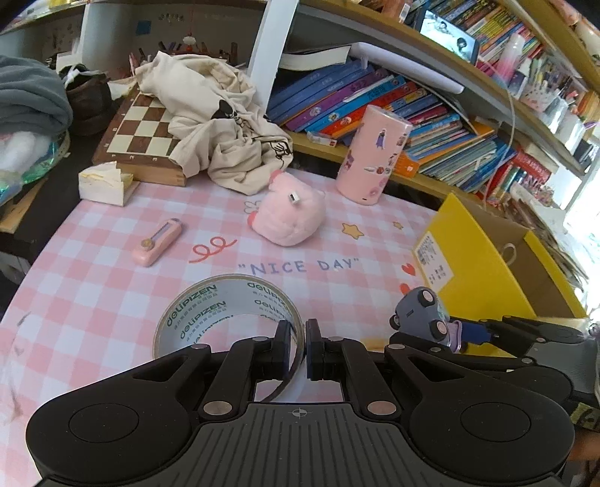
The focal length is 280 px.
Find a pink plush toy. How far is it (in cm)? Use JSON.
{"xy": [290, 213], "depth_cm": 29.7}
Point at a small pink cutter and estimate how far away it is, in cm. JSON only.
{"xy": [157, 241], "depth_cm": 26.7}
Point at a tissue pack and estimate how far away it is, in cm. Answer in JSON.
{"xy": [102, 183], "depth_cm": 28.2}
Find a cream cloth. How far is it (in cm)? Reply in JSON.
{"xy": [220, 119], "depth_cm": 34.0}
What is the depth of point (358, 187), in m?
0.458
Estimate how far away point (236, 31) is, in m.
0.515
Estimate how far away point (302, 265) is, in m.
0.327
